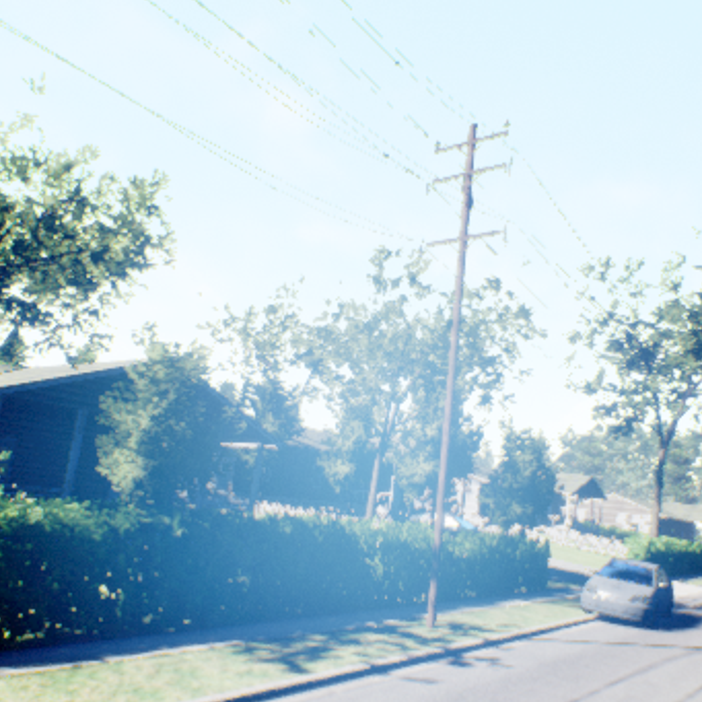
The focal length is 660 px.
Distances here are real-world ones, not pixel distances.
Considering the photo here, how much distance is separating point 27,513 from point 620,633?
13960 millimetres

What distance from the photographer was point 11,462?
23.9 metres

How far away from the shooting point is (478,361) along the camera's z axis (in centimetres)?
2208

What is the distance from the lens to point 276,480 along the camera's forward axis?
43.7 m

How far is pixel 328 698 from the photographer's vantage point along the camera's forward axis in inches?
338

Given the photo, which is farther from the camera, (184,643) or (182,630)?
(182,630)

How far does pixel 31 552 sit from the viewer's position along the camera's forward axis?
32.4 feet

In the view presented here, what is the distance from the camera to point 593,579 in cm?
1840

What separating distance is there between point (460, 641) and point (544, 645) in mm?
2272

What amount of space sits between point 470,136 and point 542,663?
12.0 metres

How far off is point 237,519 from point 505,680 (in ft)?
20.4

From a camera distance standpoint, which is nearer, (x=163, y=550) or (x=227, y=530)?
(x=163, y=550)

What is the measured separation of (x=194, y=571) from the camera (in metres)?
12.1

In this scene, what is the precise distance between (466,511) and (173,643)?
177 ft

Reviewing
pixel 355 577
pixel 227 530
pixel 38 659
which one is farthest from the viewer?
pixel 355 577

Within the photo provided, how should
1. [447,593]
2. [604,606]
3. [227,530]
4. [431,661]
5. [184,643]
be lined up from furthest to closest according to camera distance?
[447,593] > [604,606] > [227,530] > [431,661] > [184,643]

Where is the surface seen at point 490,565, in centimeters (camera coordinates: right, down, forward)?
(450, 689, 2045)

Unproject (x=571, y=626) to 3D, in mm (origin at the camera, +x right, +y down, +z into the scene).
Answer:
(5703, 7165, 16366)

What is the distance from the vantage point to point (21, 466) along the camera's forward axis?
2417cm

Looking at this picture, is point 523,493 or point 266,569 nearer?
point 266,569

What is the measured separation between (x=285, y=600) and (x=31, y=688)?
21.5ft

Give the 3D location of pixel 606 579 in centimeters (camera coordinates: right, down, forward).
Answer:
(739, 666, 1831)

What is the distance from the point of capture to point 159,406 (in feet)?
55.8
